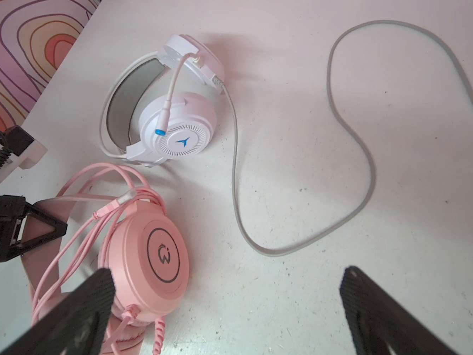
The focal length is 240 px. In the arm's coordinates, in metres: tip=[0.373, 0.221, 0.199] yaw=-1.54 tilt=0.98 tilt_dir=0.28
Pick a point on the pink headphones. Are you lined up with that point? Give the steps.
Pink headphones: at (144, 255)
Where the gripper would land if lowered straight down: (286, 275)
Error right in the picture: about -0.125 m
Error up in the picture: about 0.018 m
Picture right, in the arm's axes = (cos(yaw), sin(yaw)) = (cos(-1.54), sin(-1.54)) = (0.031, -1.000)
Picture up, in the arm's axes = (-sin(yaw), cos(yaw)) = (1.000, 0.031)
Move = error right * picture right + error up * picture up = -0.125 * (0.031, -1.000) + 0.018 * (1.000, 0.031) = (0.014, 0.126) m
Goal = tip + move = (0.373, 0.221) + (0.014, 0.126) = (0.387, 0.347) m
Length of the move = sqrt(0.014^2 + 0.126^2) = 0.127 m
Lined up (within 0.02 m)? 0.127 >= 0.02, so no
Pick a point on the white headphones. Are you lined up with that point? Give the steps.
White headphones: at (177, 120)
Where the gripper would land if lowered straight down: (286, 275)
Error right in the picture: about -0.093 m
Error up in the picture: about 0.148 m
Picture right, in the arm's axes = (cos(yaw), sin(yaw)) = (cos(-1.54), sin(-1.54)) = (0.031, -1.000)
Picture up, in the arm's axes = (-sin(yaw), cos(yaw)) = (1.000, 0.031)
Move = error right * picture right + error up * picture up = -0.093 * (0.031, -1.000) + 0.148 * (1.000, 0.031) = (0.145, 0.098) m
Goal = tip + move = (0.373, 0.221) + (0.145, 0.098) = (0.518, 0.319) m
Length of the move = sqrt(0.145^2 + 0.098^2) = 0.175 m
Lined up (within 0.02 m)? 0.175 >= 0.02, so no
